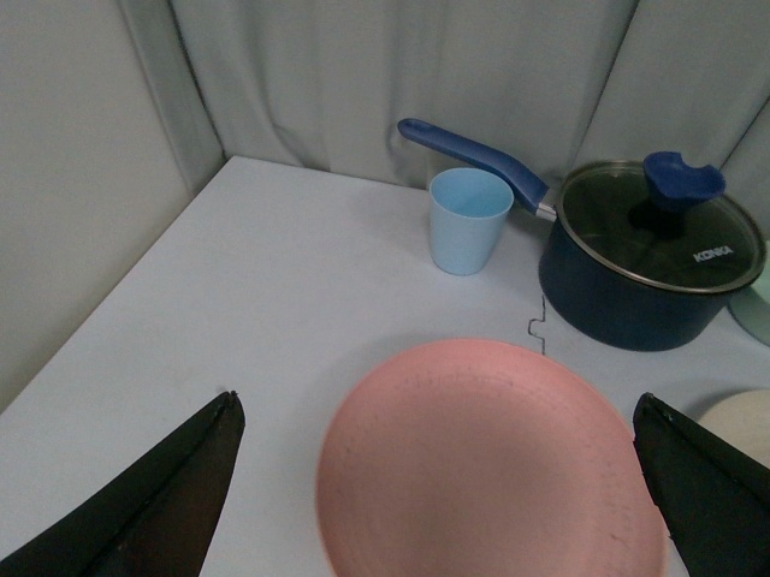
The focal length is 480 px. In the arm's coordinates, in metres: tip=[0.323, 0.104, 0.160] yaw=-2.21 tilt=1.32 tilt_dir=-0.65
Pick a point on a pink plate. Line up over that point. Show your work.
Pink plate: at (474, 459)
Going straight down, the gripper lands: below the picture
Offset right in the picture ≈ 0.071 m
Offset up in the picture ≈ 0.111 m
Picture right, in the arm's axes = (cos(yaw), sin(yaw)) = (cos(-2.21), sin(-2.21)) = (-0.597, -0.803)
Picture up, in the arm's axes = (-sin(yaw), cos(yaw)) = (0.803, -0.597)
Move = offset right × picture right + offset up × picture up = 0.071 × (-0.597, -0.803) + 0.111 × (0.803, -0.597) = (0.047, -0.123) m
New position = tip + move = (0.323, 0.104) + (0.047, -0.123) = (0.370, -0.019) m
Distance to move = √(0.047² + (-0.123)²) = 0.132 m
Lined up before moving (within 0.02 m)? 0.132 ≥ 0.02, so no
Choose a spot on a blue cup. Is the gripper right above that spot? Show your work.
Blue cup: at (472, 201)
Going straight down, the gripper lands: below the picture
Offset right in the picture ≈ 0.087 m
Offset up in the picture ≈ 0.346 m
Picture right, in the arm's axes = (cos(yaw), sin(yaw)) = (cos(-2.21), sin(-2.21)) = (-0.597, -0.803)
Picture up, in the arm's axes = (-sin(yaw), cos(yaw)) = (0.803, -0.597)
Move = offset right × picture right + offset up × picture up = 0.087 × (-0.597, -0.803) + 0.346 × (0.803, -0.597) = (0.226, -0.276) m
New position = tip + move = (0.323, 0.104) + (0.226, -0.276) = (0.549, -0.172) m
Distance to move = √(0.226² + (-0.276)²) = 0.357 m
Lined up (within 0.02 m)? 0.357 ≥ 0.02, so no
